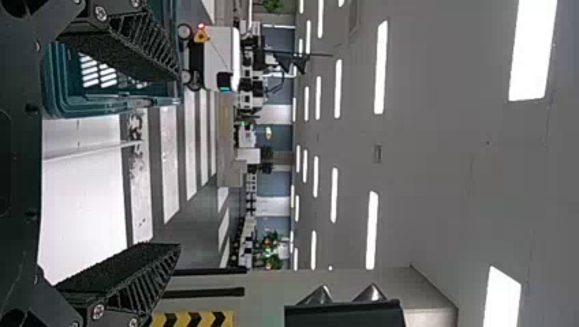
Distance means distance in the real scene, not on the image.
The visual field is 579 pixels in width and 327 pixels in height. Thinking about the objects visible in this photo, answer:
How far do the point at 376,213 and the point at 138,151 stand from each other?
324.5 centimetres

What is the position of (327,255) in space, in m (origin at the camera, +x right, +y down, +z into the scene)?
(0.927, 2.323, 7.335)

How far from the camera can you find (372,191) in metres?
4.493

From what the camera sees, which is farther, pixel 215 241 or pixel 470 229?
pixel 215 241

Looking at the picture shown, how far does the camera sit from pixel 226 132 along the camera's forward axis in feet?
23.093

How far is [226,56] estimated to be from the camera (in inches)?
137.84

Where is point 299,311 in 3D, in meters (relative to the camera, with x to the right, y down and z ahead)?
(0.059, 0.879, 1.730)

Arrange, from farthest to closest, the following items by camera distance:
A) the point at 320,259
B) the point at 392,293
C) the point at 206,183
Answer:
the point at 320,259
the point at 206,183
the point at 392,293

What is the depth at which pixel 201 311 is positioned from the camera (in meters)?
2.376

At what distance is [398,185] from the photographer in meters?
3.652

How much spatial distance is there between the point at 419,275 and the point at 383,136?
1880 millimetres

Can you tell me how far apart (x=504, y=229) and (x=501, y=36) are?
1.359 meters

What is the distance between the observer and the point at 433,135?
2.912 metres

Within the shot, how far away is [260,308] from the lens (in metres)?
2.480

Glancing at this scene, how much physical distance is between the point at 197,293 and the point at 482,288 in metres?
2.190

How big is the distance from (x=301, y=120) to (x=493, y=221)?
9.266m

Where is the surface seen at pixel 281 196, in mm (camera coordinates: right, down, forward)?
(-308, 1405, 11959)

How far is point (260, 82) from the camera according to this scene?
9321 millimetres

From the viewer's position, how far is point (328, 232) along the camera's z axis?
7171 mm

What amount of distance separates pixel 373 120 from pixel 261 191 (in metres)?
8.102

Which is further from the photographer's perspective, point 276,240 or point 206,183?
point 276,240

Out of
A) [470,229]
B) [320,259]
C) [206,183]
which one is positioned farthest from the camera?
[320,259]
